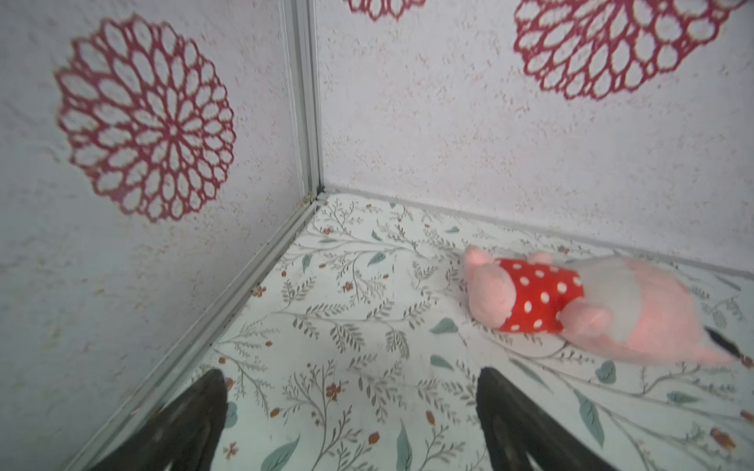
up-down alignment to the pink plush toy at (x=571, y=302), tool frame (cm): down 6.4
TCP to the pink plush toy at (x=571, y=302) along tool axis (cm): 11.4
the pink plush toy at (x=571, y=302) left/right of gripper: right
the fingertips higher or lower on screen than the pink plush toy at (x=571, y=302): lower
